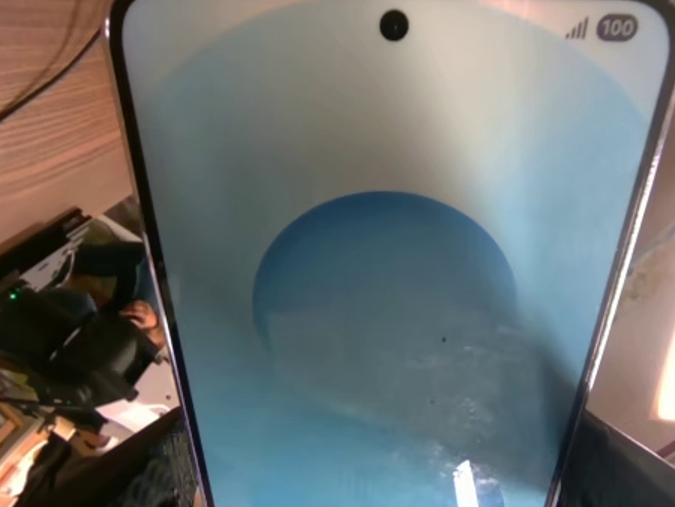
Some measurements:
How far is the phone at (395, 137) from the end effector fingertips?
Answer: Distance is 5.8 cm.
